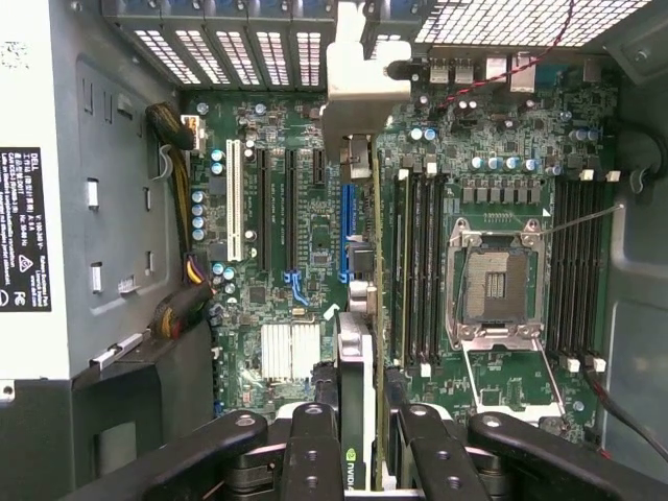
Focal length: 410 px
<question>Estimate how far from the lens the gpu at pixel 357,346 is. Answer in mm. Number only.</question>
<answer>140</answer>
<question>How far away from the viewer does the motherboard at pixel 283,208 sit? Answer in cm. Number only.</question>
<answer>30.6</answer>
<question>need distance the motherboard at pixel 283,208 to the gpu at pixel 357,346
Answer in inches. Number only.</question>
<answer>7.3</answer>
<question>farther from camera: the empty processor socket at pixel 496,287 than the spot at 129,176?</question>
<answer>yes</answer>
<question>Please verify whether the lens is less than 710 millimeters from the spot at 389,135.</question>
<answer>yes</answer>
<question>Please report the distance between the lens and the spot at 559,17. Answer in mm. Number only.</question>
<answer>229</answer>
